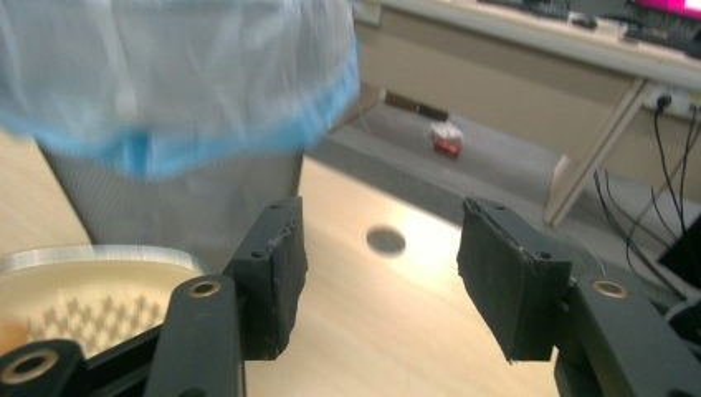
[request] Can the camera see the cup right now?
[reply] no
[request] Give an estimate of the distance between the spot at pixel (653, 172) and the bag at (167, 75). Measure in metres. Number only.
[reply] 1.58
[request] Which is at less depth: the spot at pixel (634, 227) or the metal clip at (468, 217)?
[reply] no metal clip visible
